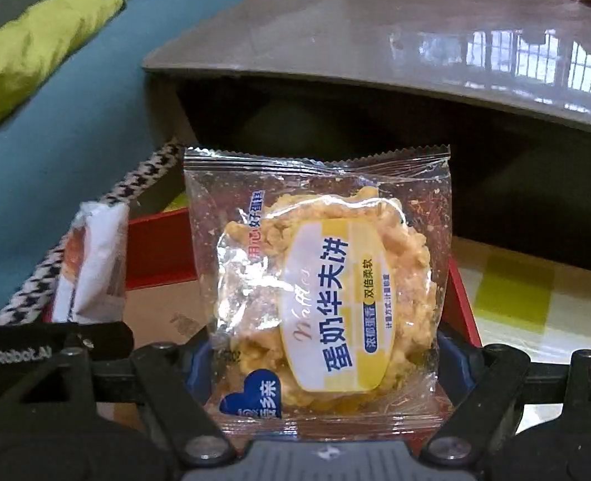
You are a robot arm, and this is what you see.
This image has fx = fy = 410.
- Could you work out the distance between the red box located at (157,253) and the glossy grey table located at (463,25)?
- 30.6 cm
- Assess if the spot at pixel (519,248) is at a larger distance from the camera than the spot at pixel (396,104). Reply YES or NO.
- YES
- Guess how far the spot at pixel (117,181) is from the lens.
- 35.9 cm
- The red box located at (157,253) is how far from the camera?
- 32.4 cm
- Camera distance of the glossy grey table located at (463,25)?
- 27.5 cm
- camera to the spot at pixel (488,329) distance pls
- 26.4 cm
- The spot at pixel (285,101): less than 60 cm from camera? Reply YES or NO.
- YES
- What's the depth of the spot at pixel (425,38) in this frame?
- 26.9 cm
